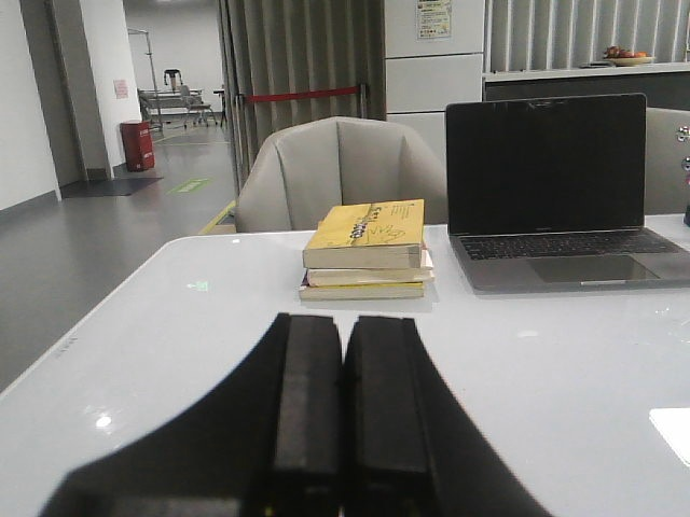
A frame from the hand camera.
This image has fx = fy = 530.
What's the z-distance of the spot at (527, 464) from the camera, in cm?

That's 37.2 cm.

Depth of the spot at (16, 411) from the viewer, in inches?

Around 18.5 in.

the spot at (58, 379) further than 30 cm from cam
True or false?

True

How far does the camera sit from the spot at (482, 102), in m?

Somewhere near 0.811 m.

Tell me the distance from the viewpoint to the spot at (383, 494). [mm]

Depth: 69 mm.

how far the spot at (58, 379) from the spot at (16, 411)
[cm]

Just about 5.3 cm.

